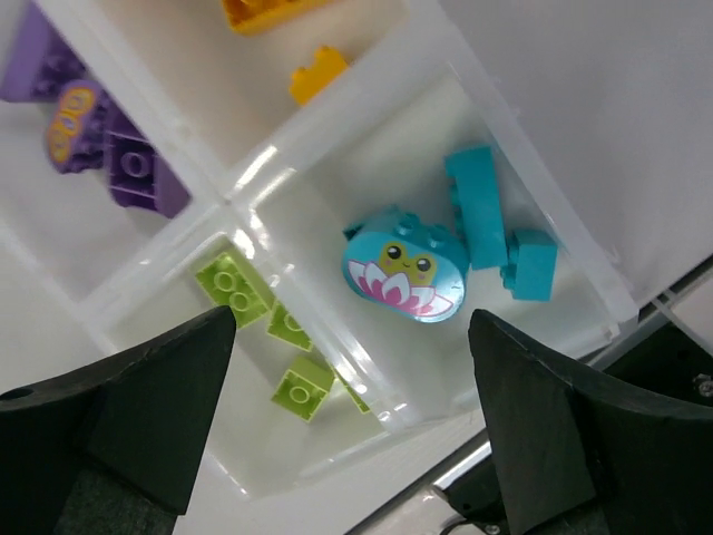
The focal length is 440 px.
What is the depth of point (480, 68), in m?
0.159
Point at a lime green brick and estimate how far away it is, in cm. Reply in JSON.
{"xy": [305, 385], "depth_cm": 29.1}
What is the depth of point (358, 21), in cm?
23.2
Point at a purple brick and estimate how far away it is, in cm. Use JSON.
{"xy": [75, 133], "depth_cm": 24.6}
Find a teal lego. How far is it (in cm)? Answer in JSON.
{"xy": [528, 273], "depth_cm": 22.7}
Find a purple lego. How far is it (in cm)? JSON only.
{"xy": [42, 64], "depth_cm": 24.0}
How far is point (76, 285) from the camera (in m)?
0.236
